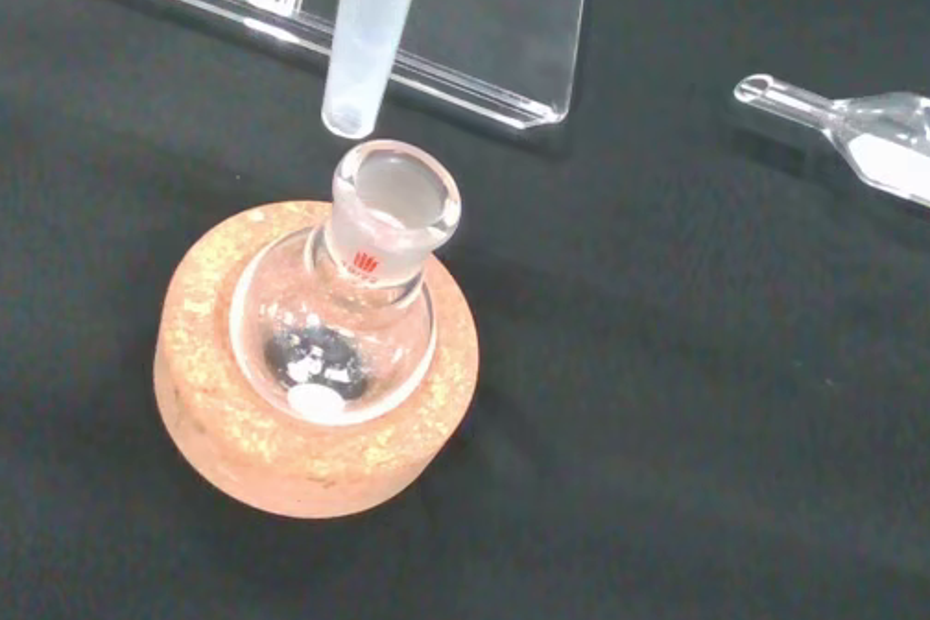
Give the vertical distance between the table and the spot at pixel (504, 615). 0 mm
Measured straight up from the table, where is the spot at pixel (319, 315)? 47 mm
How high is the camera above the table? 281 mm
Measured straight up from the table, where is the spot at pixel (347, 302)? 58 mm
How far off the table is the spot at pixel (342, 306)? 55 mm
